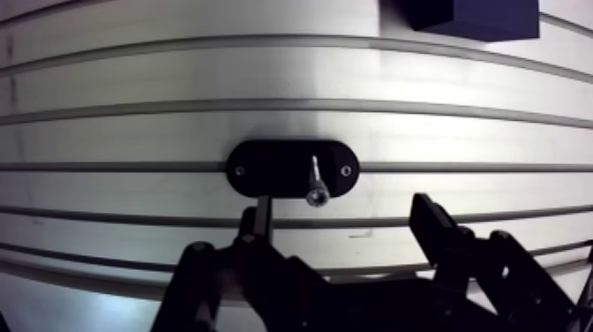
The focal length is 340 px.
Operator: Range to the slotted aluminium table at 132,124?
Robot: ~26.2 cm
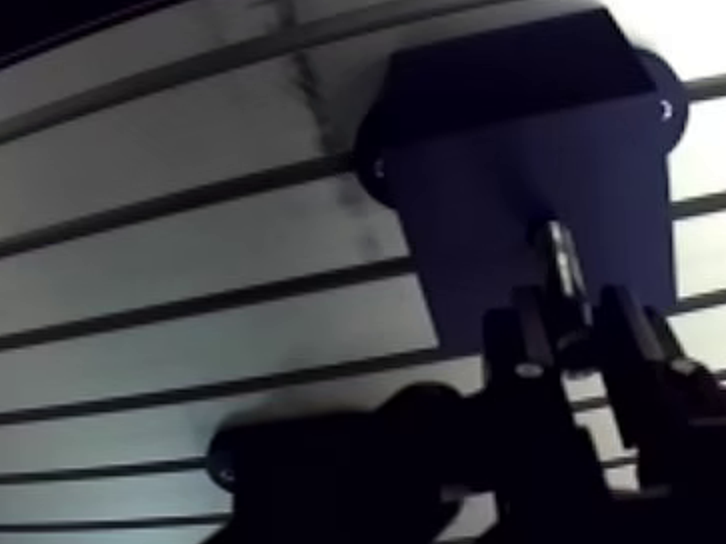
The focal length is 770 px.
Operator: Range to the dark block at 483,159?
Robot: ~19.4 cm
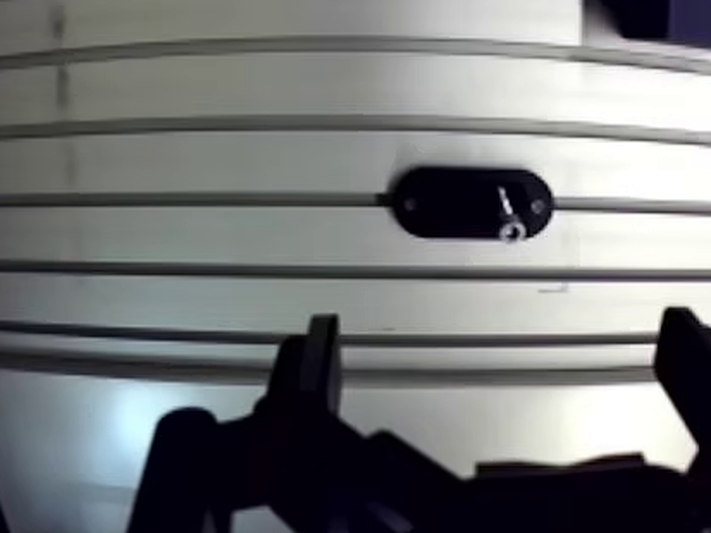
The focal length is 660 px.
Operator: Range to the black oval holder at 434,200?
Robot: ~41.4 cm
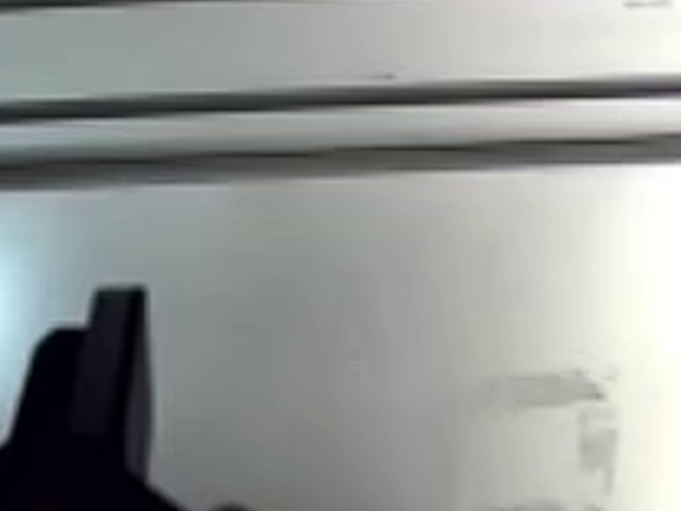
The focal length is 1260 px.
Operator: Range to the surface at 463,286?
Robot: ~56.9 cm
